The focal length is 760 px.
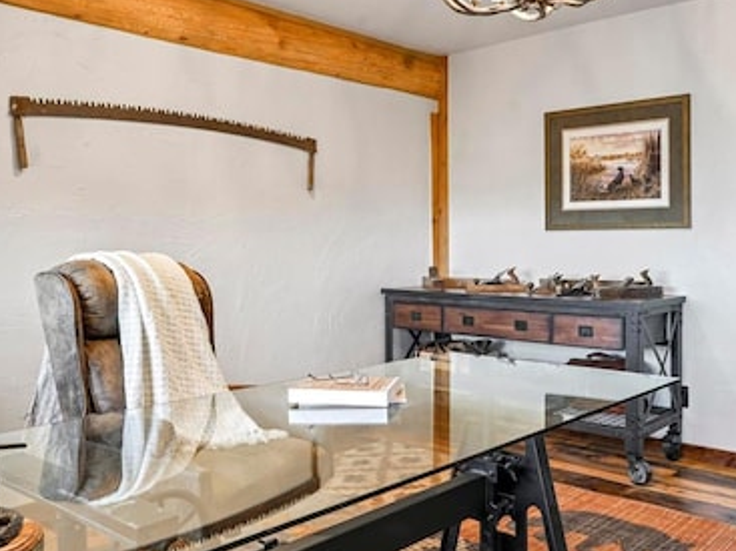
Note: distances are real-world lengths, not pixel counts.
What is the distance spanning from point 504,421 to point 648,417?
2108 mm

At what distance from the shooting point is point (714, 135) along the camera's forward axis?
3750 mm

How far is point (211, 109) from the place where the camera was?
3.97 meters

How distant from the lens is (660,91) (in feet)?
13.0

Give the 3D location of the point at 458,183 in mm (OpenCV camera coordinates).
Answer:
(617, -621, 5063)

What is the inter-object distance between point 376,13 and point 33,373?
8.14 ft

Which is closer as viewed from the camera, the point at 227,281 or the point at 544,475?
the point at 544,475

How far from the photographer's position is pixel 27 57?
11.0 ft

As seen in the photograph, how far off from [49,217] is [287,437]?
81.2 inches

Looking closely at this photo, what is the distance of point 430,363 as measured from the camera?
2863mm

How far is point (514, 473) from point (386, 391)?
1.66 ft

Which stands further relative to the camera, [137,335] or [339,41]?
[339,41]

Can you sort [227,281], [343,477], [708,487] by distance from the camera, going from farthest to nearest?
[227,281], [708,487], [343,477]

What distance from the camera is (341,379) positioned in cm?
233

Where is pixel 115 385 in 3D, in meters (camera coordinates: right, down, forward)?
(-0.78, 0.35, 2.49)

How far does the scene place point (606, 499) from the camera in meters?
3.23

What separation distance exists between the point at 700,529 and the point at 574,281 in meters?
1.54

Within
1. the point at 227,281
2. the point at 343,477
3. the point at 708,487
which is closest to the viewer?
the point at 343,477

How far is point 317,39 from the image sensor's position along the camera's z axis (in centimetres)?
443

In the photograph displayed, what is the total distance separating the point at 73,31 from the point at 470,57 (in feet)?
8.05

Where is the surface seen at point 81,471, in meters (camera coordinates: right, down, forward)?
(-0.58, 0.40, 1.64)

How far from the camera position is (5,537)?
1.18 m

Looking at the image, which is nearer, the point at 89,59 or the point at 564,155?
the point at 89,59
